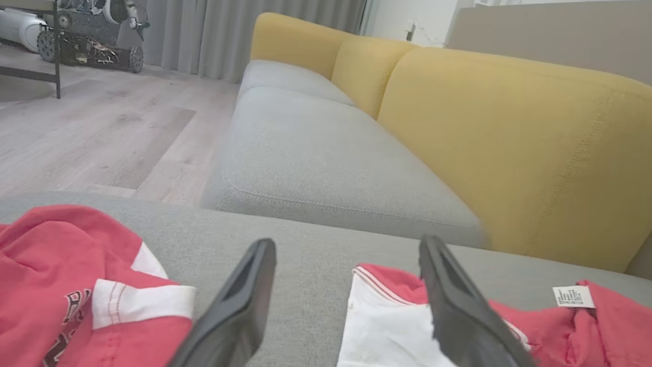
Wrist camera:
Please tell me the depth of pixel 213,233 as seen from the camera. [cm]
40.6 cm.
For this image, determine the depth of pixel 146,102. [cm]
226.9 cm.
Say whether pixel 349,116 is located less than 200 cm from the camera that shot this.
Yes.
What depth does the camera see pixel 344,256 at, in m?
0.411 m.
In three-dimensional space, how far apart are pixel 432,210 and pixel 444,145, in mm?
407 mm.
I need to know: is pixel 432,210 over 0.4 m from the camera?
Yes.
